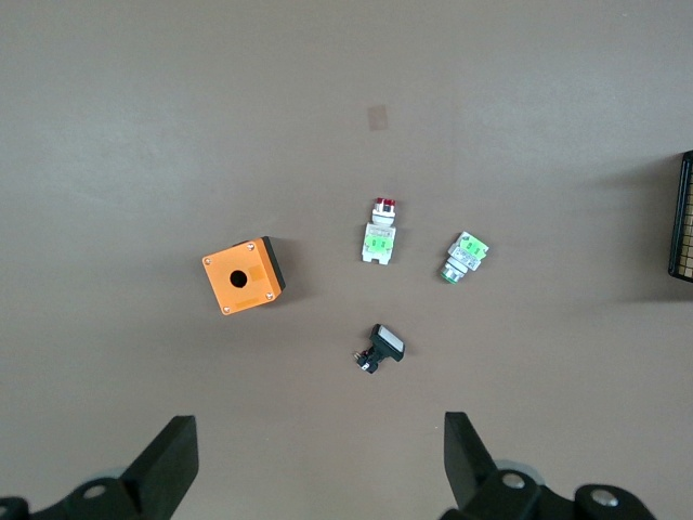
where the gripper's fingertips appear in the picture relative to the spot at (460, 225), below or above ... Below.
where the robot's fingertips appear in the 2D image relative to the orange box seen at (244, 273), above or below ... Below.
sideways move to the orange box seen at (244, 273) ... Left: 4.8 in.
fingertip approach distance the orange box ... 14.2 in.
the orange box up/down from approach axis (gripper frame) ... Up: 0.8 in.
